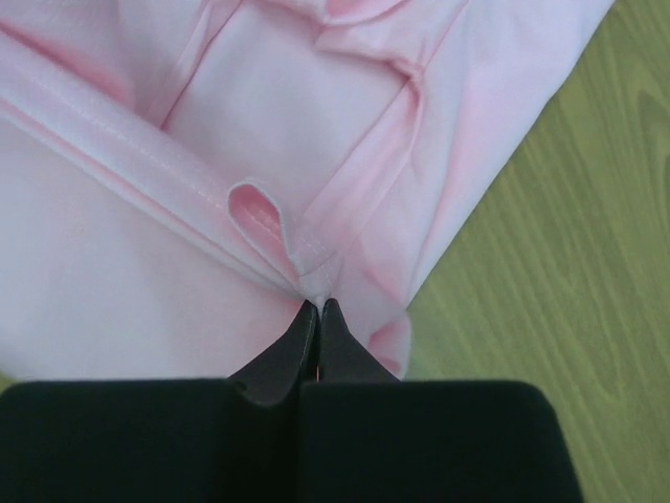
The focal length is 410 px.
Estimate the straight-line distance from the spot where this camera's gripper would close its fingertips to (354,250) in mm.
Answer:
43

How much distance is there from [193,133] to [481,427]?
183 mm

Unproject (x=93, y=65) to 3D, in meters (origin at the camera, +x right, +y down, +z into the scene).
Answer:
(-0.102, -0.078, 0.169)

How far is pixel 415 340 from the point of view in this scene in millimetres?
204

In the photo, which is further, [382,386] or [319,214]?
[319,214]

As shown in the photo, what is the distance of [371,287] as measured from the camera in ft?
0.606

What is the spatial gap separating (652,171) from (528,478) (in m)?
0.242

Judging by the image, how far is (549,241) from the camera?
0.207 meters

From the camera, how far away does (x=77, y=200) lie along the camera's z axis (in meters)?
0.178

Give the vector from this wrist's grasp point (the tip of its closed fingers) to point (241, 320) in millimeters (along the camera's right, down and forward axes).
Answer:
(-38, 11, 38)

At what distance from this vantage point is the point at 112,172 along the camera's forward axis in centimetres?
17.0

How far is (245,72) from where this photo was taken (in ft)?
0.601

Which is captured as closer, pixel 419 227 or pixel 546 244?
pixel 419 227

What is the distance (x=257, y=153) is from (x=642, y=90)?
0.643 feet

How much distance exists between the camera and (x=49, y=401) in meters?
0.033

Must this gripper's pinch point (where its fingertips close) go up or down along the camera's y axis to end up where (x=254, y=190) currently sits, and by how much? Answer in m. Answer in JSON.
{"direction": "up", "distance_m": 0.045}

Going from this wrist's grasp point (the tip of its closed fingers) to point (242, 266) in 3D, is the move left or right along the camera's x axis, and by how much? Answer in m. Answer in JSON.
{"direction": "left", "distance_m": 0.035}

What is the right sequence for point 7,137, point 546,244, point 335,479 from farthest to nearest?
point 546,244 → point 7,137 → point 335,479

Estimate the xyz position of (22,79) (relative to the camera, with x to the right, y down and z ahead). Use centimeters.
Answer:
(-12.4, -6.9, 16.0)

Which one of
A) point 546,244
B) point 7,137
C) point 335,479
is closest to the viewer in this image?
point 335,479

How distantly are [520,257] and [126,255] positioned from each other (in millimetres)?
188

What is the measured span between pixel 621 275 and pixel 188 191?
0.708ft

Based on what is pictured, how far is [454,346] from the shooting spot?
206 mm

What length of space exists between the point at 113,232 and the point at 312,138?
0.320 feet

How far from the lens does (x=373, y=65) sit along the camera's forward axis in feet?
0.612

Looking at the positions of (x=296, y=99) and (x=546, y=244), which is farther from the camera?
(x=546, y=244)

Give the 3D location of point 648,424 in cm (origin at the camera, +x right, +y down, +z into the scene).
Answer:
(16.8, 9.2, 21.9)
